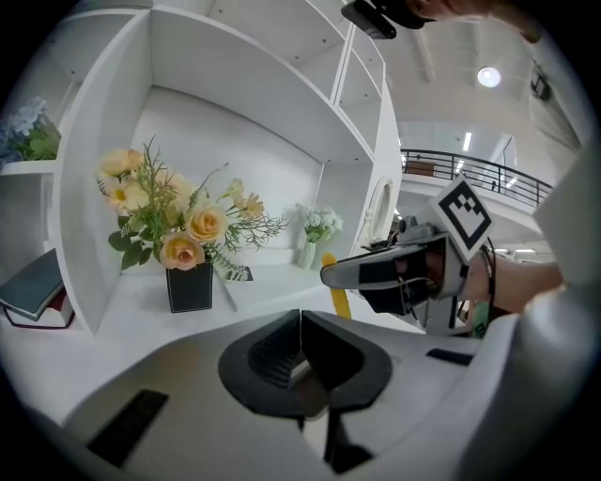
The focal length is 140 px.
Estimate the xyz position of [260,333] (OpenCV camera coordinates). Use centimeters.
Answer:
(-2.2, 5.1, 6.9)

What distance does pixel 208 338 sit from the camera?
59mm

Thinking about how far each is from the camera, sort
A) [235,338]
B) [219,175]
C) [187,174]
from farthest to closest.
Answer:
[219,175] → [187,174] → [235,338]

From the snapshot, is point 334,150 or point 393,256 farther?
point 334,150

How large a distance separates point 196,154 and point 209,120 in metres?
0.11

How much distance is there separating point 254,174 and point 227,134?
0.501 feet

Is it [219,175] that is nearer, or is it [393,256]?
[393,256]

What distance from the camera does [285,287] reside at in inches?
16.74

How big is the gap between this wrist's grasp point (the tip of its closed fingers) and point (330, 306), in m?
0.34

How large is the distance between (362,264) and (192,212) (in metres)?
0.17

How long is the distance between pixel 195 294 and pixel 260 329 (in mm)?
259

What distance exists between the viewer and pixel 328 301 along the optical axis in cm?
43.5

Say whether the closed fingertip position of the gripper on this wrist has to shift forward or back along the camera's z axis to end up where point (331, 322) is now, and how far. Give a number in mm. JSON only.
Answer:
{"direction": "back", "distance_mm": 28}

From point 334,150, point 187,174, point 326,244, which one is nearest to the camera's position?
point 187,174

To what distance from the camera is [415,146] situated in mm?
3154

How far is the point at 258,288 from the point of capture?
37.8 centimetres

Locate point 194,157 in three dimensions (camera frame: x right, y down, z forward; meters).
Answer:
(-0.294, -0.232, 0.306)

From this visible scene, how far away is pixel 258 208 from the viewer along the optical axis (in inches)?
6.69

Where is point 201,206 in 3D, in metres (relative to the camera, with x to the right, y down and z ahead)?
(-0.091, -0.032, 0.112)

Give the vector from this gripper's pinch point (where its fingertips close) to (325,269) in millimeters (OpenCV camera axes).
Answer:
(19, -22, 45)

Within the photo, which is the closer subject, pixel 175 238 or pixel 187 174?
pixel 175 238

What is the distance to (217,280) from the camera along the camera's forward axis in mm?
376

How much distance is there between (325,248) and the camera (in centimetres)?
61.1

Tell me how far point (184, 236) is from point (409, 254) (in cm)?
20.6

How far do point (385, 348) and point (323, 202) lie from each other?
0.62 metres

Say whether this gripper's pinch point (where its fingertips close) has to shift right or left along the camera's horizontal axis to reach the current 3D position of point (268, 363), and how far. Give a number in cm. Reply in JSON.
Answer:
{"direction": "left", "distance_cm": 2.6}

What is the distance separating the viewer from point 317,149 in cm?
49.7
